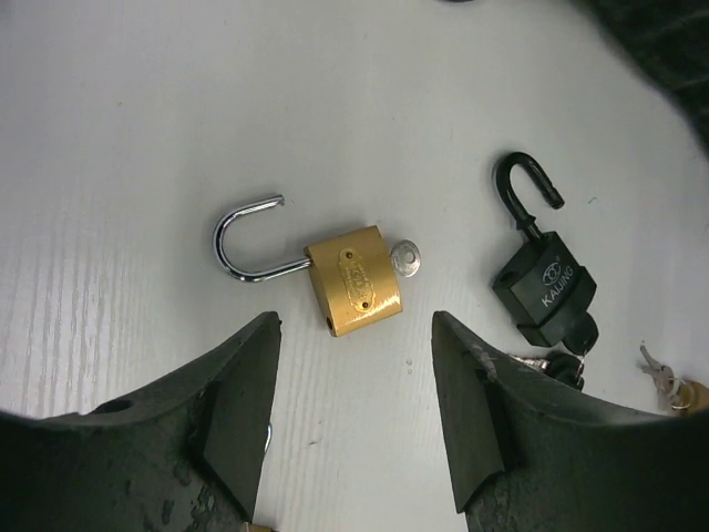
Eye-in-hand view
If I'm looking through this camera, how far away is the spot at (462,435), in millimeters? 106 mm
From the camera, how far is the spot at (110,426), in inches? 2.3 in
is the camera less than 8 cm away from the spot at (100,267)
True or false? false
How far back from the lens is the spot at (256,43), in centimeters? 21.0 cm
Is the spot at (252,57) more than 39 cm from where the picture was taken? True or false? false
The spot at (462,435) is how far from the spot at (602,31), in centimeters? 31.9 cm
